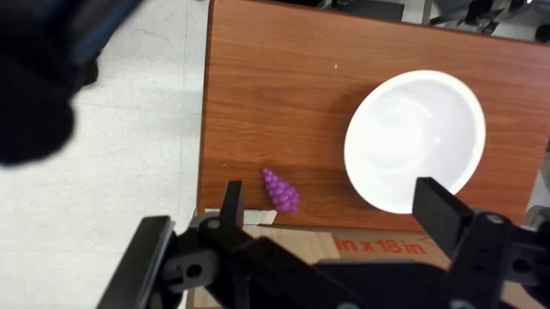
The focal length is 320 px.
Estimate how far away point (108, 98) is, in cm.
113.3
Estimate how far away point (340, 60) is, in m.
0.471
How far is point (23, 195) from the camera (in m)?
1.173
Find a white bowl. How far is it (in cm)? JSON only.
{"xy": [415, 135], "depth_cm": 51.2}
